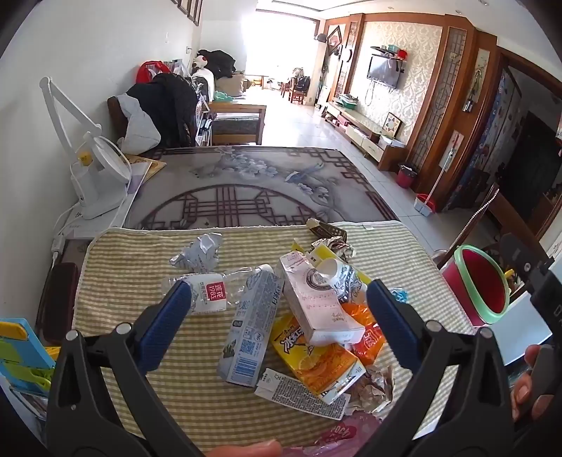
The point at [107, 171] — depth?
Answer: 37.8 cm from the camera.
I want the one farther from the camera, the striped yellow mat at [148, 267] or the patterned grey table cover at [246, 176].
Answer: The patterned grey table cover, by depth.
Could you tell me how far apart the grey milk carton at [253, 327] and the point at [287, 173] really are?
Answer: 46.8 cm
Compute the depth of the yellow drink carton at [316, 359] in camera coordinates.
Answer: About 19.1 cm.
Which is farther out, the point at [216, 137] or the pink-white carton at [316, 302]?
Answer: The point at [216, 137] is further away.
